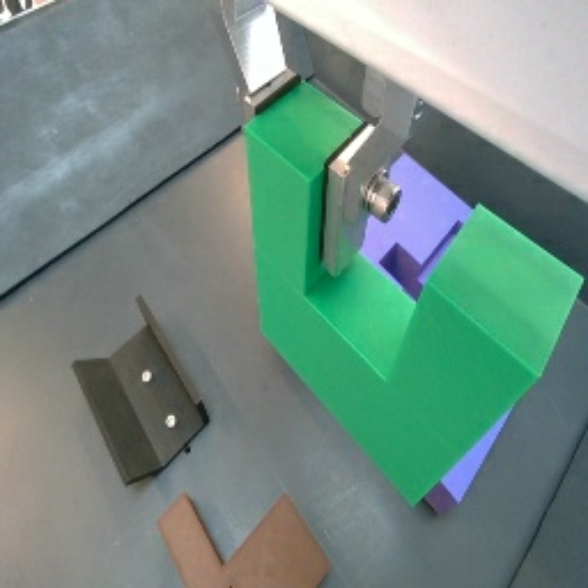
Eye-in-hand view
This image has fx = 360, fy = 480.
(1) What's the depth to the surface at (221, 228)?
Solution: Seen from the camera, the surface at (221, 228) lies at a depth of 49.3 cm.
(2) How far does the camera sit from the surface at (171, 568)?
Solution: From the viewpoint of this photo, the surface at (171, 568) is 32.6 cm away.
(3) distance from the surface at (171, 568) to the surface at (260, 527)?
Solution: Between the surface at (171, 568) and the surface at (260, 527), the distance is 9.2 cm.
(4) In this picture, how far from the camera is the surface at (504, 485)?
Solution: From the lens, the surface at (504, 485) is about 35.4 cm away.
